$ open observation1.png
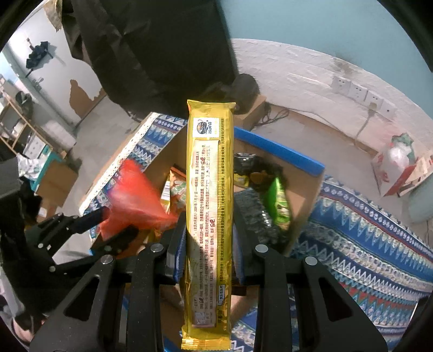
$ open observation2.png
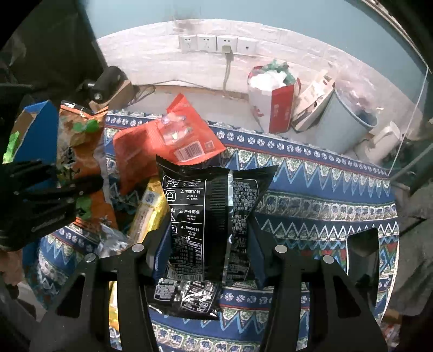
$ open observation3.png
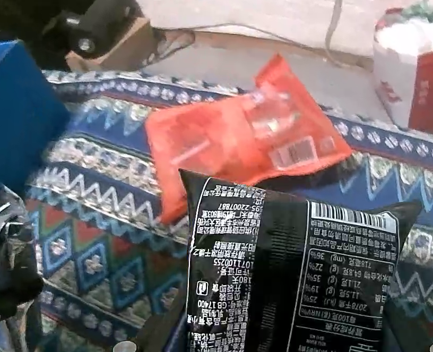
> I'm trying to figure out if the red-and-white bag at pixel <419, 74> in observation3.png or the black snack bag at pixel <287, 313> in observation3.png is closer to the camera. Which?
The black snack bag
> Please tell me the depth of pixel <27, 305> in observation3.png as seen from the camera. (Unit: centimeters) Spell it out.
Fifteen centimetres
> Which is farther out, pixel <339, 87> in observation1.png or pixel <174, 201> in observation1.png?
Pixel <339, 87> in observation1.png
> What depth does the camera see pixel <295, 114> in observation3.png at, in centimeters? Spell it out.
Twenty-two centimetres
